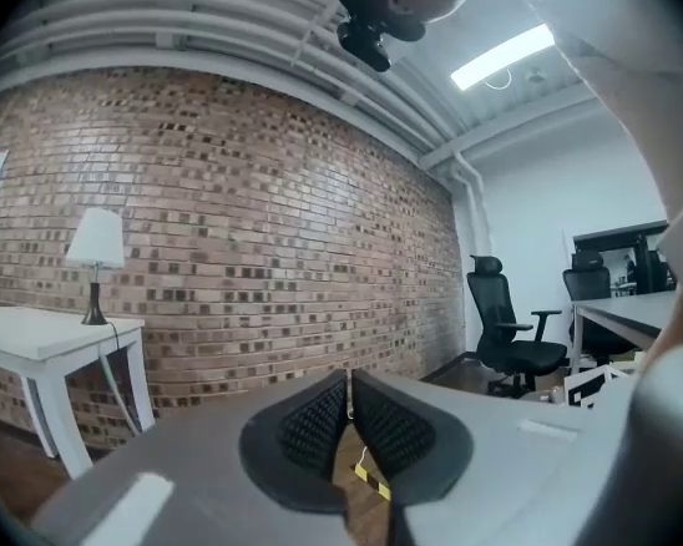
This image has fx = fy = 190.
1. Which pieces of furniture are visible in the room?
Tables and office chairs.
2. I need to know: is the brick wall at column 200, row 208 over 1.6 metres from the camera? True or false?
false
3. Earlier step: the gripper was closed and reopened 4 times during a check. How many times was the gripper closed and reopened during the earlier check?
The gripper was closed and reopened 4 times.
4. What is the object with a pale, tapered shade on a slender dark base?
It is a table lamp.
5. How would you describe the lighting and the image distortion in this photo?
Brightly lit, with strong fisheye distortion.
6. is the surface at column 476, row 392 closer than 0.6 metres to the camera
True or false?
false
